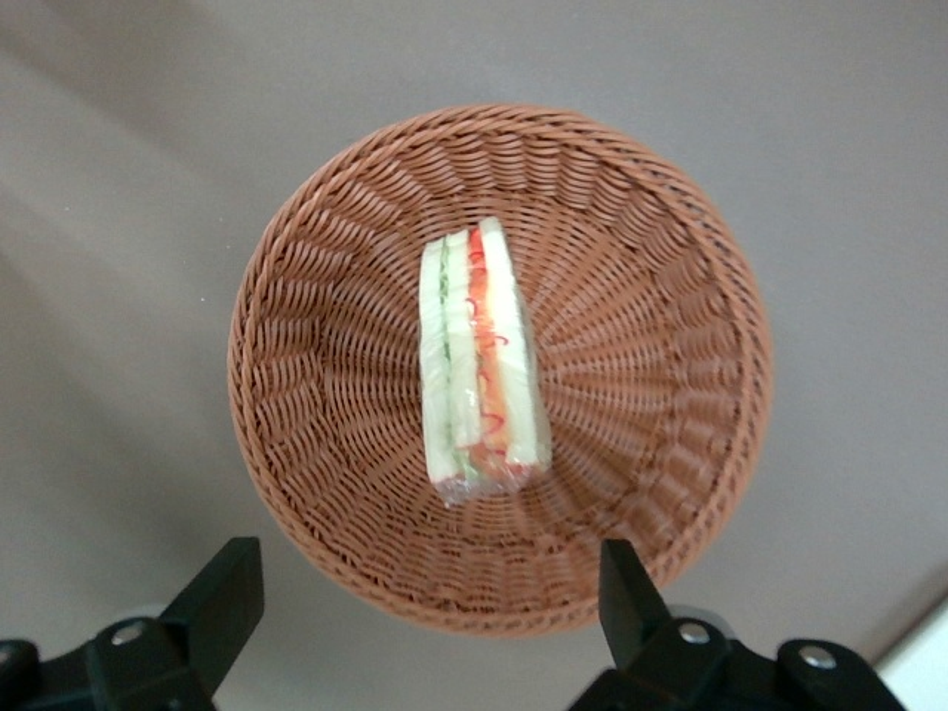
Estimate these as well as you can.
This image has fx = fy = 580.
- basket pixel: [328, 443]
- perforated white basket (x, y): can't see any perforated white basket
- sandwich position in the image: [480, 363]
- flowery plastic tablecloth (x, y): flowery plastic tablecloth not found
